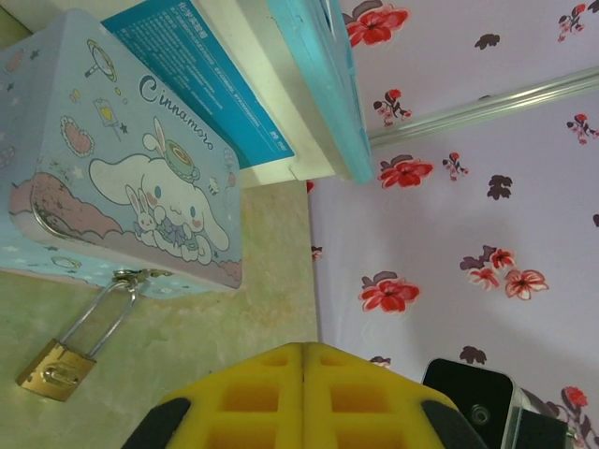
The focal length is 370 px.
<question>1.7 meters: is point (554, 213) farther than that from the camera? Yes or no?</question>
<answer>no</answer>
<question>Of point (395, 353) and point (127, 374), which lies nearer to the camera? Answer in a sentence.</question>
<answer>Pretty sure it's point (127, 374).</answer>
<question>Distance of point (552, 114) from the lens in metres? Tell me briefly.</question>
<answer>Approximately 0.762 meters.</answer>
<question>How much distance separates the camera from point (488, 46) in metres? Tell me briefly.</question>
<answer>0.678 meters.</answer>
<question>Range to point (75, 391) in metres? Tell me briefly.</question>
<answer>Close to 0.224 meters.</answer>
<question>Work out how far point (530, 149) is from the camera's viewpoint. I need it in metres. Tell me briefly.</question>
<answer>About 0.753 meters.</answer>
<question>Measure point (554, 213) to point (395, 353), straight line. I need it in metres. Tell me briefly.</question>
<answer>Roughly 0.402 meters.</answer>
